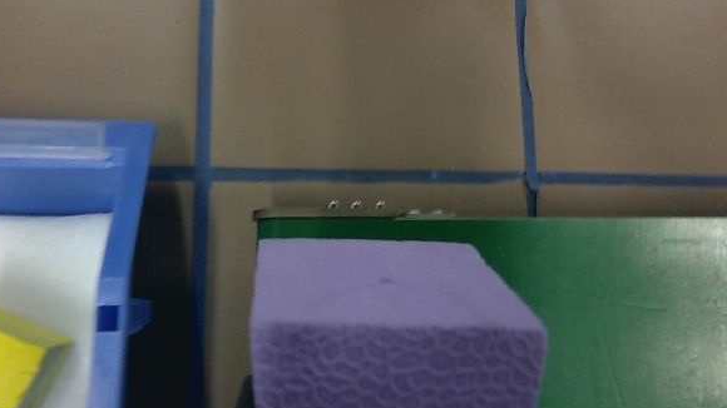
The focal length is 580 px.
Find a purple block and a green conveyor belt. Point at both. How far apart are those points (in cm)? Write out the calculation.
Purple block: pixel (399, 358), depth: about 12.1 cm
Green conveyor belt: pixel (628, 293), depth: about 37.2 cm
Gap across the image: about 17.9 cm
Depth gap = 37.2 - 12.1 = 25.1 cm
Straight-line distance = sqrt(gap across the image^2 + depth gap^2) = sqrt(17.9^2 + 25.1^2) = 30.8 cm
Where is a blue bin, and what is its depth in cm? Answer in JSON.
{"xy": [43, 177], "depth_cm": 31.7}
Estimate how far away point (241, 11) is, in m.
0.414
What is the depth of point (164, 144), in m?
0.388
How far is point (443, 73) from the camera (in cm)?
43.8
